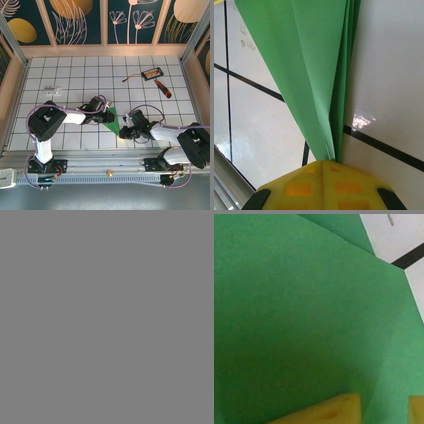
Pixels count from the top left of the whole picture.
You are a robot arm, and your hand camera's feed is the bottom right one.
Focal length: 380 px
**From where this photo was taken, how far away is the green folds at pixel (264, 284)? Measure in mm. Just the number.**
80

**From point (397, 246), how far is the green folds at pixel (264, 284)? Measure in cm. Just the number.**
4.6

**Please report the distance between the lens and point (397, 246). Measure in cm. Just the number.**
10.7

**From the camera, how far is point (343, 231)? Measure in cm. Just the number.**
9.4

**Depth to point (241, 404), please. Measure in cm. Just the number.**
8.0

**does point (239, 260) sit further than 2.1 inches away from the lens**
Yes

